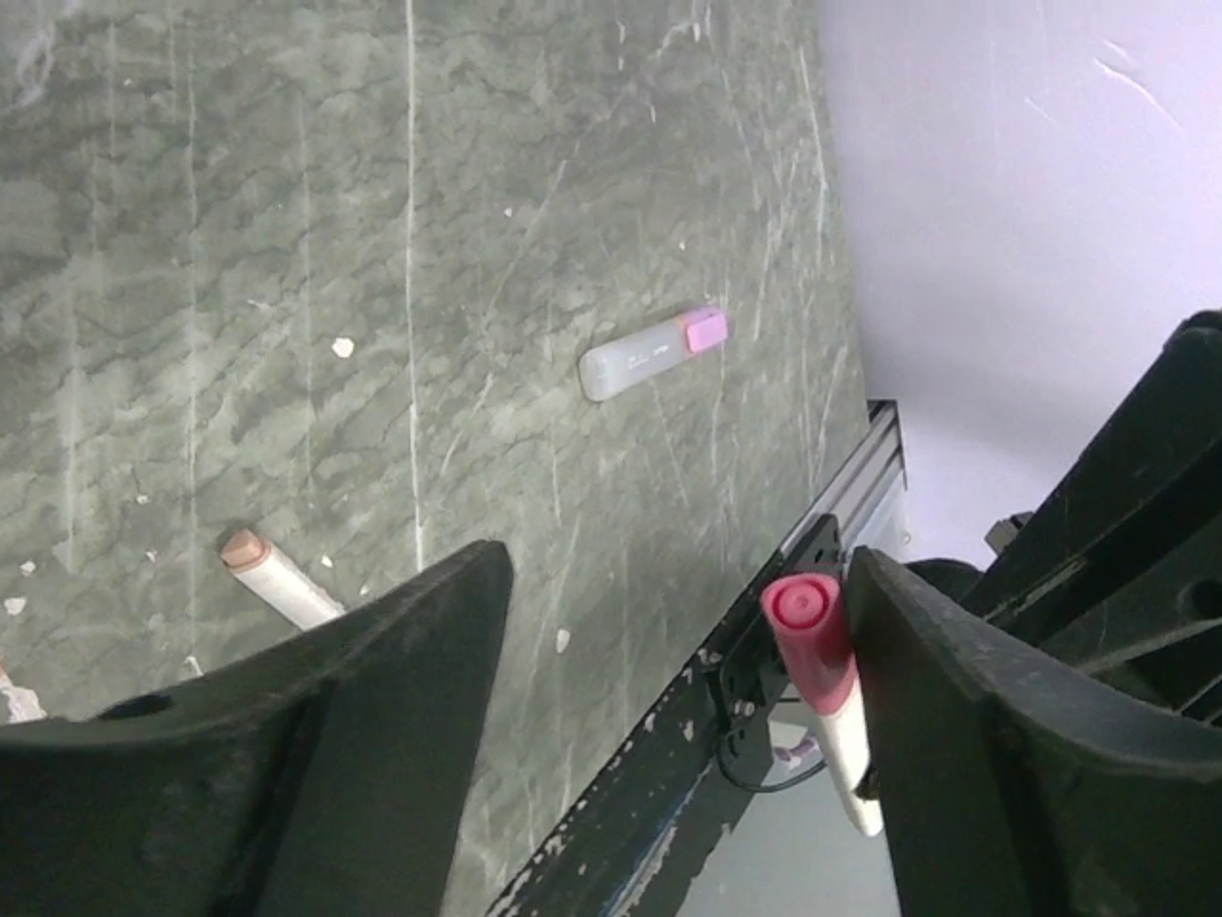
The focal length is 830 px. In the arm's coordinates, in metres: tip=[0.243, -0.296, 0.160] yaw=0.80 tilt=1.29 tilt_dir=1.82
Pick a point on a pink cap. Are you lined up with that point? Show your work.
Pink cap: pixel (804, 612)
Where the gripper would land if lowered vertically: (197, 542)
Gap right in the picture ≈ 0.004 m
Gap up in the picture ≈ -0.009 m
Picture right, in the arm's axes = (cos(yaw), sin(yaw)) = (cos(0.80), sin(0.80)) = (0.697, 0.717)
Picture up, in the arm's axes = (-sin(yaw), cos(yaw)) = (-0.717, 0.697)
Move = gap right · picture right + gap up · picture up = 0.004 · (0.697, 0.717) + (-0.009) · (-0.717, 0.697) = (0.009, -0.003) m
Target = tip + move = (0.243, -0.296) + (0.009, -0.003) = (0.252, -0.299) m
Distance to move = √(0.009² + (-0.003)²) = 0.009 m
Lined up (within 0.02 m)? 0.009 < 0.02, so yes
